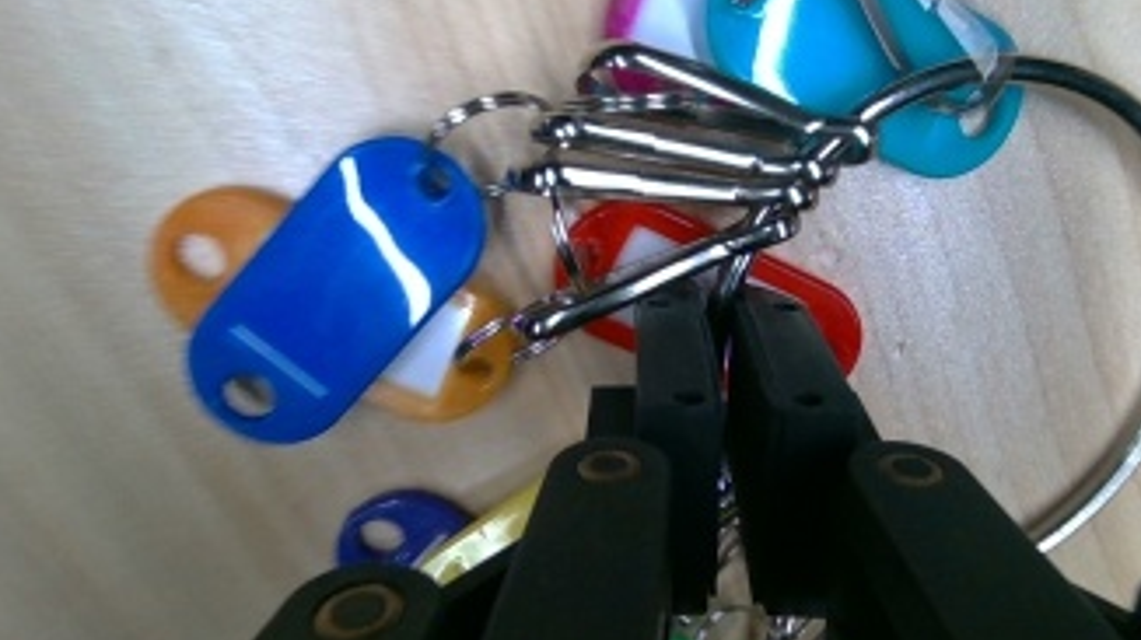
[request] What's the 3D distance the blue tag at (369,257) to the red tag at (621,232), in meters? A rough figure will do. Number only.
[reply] 0.03
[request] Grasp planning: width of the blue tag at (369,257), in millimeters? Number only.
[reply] 22
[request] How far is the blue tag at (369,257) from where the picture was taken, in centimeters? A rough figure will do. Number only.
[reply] 10
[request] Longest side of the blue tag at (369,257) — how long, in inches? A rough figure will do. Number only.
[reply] 2
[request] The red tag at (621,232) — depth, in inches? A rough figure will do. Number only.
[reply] 4
